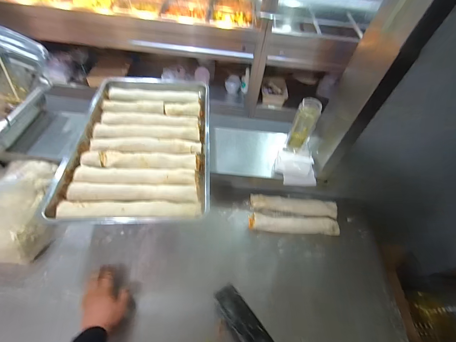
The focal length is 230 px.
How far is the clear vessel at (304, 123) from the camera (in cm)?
71.6
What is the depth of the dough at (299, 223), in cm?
72.5
